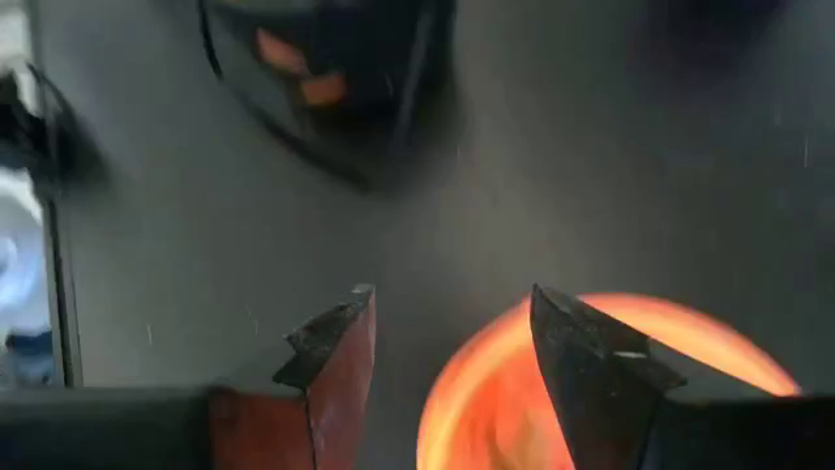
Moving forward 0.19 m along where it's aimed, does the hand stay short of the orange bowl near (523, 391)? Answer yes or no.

No.

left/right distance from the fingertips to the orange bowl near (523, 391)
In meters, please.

right 0.05

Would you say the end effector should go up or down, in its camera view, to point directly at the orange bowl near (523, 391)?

down

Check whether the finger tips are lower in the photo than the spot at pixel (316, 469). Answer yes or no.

No.

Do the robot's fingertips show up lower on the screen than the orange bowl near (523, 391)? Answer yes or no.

No.

